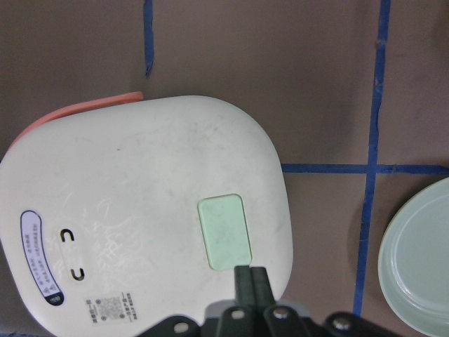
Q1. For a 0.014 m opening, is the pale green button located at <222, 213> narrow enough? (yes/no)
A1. No

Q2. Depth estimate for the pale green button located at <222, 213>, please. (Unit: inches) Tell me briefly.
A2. The range from the camera to the pale green button located at <222, 213> is 7 in.

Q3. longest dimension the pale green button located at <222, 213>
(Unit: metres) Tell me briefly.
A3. Physically, the pale green button located at <222, 213> is about 0.04 m in length.

